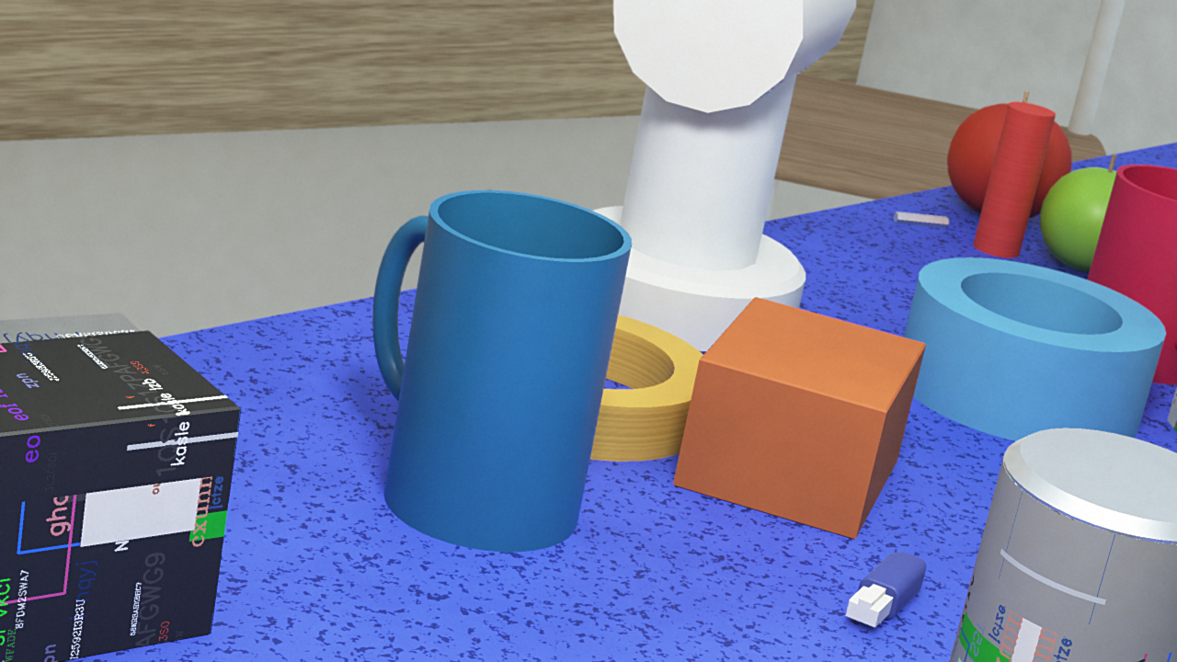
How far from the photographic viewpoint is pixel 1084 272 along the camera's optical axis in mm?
1266

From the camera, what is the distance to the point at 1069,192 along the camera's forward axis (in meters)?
1.244

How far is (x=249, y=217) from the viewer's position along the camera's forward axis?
11.033ft

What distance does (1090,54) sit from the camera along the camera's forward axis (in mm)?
2779

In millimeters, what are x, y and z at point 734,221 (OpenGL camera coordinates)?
(67, 51, -1034)

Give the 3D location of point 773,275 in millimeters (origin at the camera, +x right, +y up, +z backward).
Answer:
(87, 26, -1048)

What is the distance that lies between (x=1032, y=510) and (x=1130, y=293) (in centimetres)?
45.9

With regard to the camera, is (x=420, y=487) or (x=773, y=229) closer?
(x=420, y=487)

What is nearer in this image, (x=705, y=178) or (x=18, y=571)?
(x=18, y=571)

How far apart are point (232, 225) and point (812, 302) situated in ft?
7.474

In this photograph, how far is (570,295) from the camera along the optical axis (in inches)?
30.58

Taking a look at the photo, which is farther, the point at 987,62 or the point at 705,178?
the point at 987,62

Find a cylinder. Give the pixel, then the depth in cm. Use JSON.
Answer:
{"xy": [1013, 179], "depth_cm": 124.9}

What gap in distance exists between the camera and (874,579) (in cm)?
81.0

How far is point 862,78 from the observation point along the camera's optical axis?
466.1 cm

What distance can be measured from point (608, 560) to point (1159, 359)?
405 millimetres

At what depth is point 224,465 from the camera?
27.27 inches

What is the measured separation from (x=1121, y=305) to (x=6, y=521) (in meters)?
0.587
